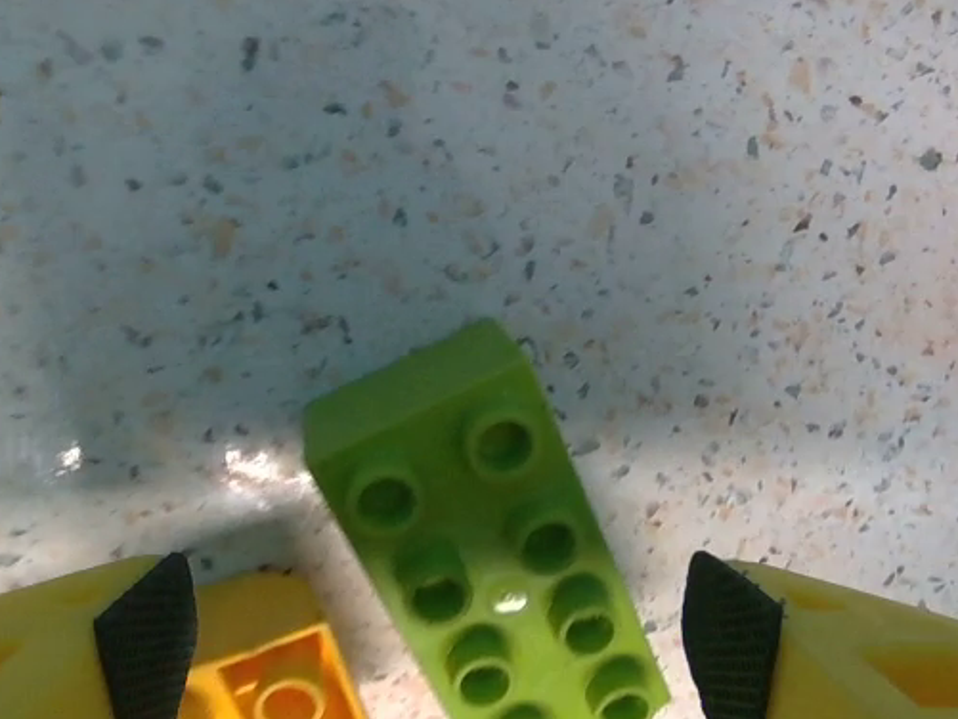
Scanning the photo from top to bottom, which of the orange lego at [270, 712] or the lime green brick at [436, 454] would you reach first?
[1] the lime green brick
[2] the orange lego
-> [1] the lime green brick
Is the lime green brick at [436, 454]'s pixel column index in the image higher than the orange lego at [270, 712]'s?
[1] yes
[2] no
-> [1] yes
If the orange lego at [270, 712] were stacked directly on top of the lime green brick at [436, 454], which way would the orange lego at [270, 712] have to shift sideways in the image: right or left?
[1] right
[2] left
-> [1] right
